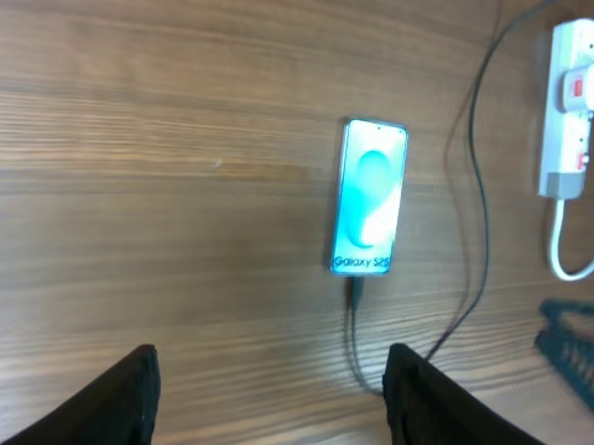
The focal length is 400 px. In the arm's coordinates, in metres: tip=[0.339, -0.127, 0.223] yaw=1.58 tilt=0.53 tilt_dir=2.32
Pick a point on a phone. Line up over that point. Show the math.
Phone: pixel (375, 140)
Going straight down, the gripper lands at: (153, 236)
Gap right in the image ≈ 0.201 m
Gap up in the image ≈ 0.082 m
Image right, in the arm's axes = (cos(yaw), sin(yaw)) = (cos(1.58), sin(1.58)) = (-0.009, 1.000)
Image up, in the arm's axes = (-sin(yaw), cos(yaw)) = (-1.000, -0.009)
Move = gap right × image right + gap up × image up = 0.201 × (-0.009, 1.000) + 0.082 × (-1.000, -0.009) = (-0.084, 0.200) m
New position = tip + move = (0.339, -0.127) + (-0.084, 0.200) = (0.255, 0.073) m
Distance to move = √((-0.084)² + 0.200²) = 0.217 m
Lined up before the move (within 0.02 m)? 0.217 ≥ 0.02, so no
